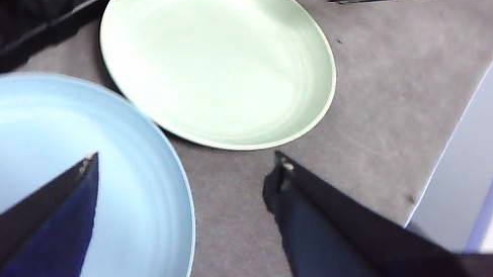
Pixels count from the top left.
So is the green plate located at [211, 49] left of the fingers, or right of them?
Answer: right
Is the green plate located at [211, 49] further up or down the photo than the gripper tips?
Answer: up
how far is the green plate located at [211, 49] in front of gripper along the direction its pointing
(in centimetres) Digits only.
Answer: 27.3
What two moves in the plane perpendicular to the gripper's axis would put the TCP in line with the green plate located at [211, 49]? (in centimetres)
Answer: 2.2 right, 4.8 down
